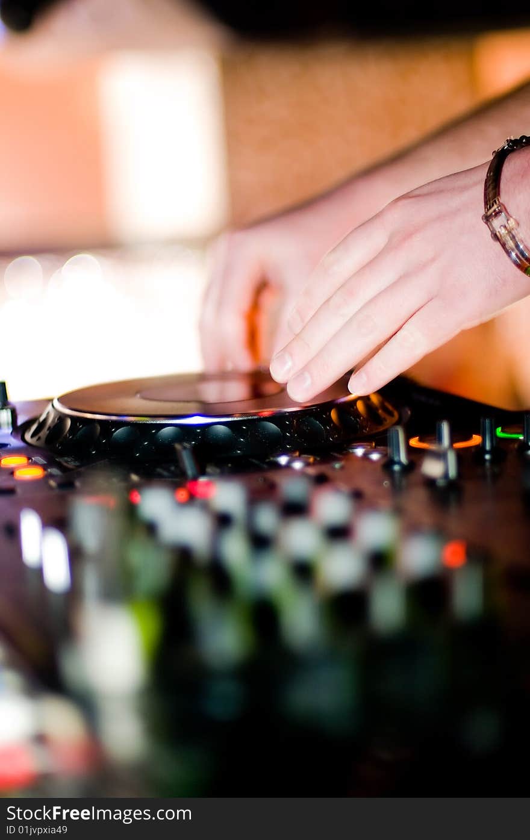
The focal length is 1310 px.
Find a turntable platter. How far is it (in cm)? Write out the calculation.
Pixel: (202, 418)
Opposite edges: (26, 429), (396, 413)
Apparent span = sqrt((396 - 26)**2 + (429 - 413)**2) = 370 px
Physical span ~ 20.3 cm
Depth = focal length * physical span / apparent span = 1310 * 20.3 / 370 = 71.9 cm
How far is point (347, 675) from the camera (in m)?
0.468
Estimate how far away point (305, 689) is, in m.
0.463
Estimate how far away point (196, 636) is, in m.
0.489
